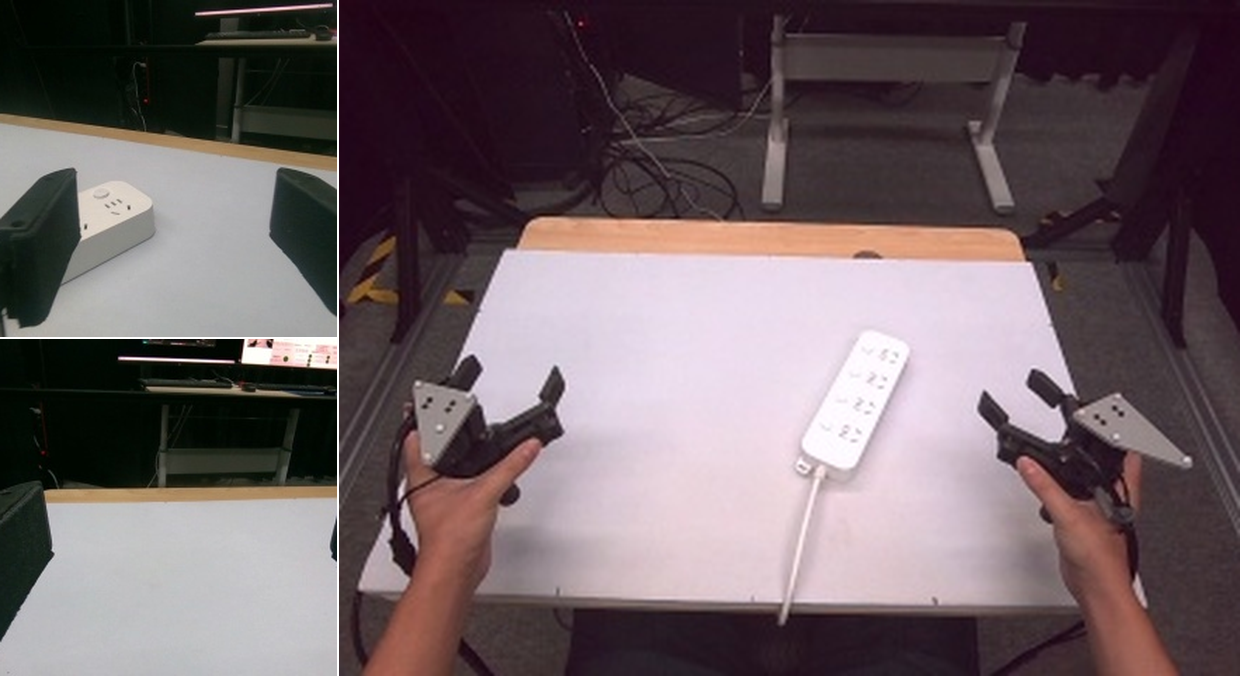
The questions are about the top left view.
Of the spot at pixel <155, 107> and the power strip seen at <108, 219>, which sits deeper in the scene? -> The spot at pixel <155, 107>
Which of the spot at pixel <260, 97> and the spot at pixel <116, 93> is at the greater distance from the camera? -> The spot at pixel <260, 97>
Depth reading at the spot at pixel <284, 222>? Measure in metres. -> Around 0.097 m
Camera-to-spot at pixel <103, 62> range? Measure in metres. -> Around 1.637 m
Depth reading at the spot at pixel <309, 296>? Measure in metres. -> Around 0.226 m
What distance is the spot at pixel <209, 271> from the camera at? Measure in metres. -> Around 0.246 m
Tell me how far it is between the spot at pixel <260, 97> and the power strip seen at <108, 219>. Measure in metres. -> Around 2.050 m
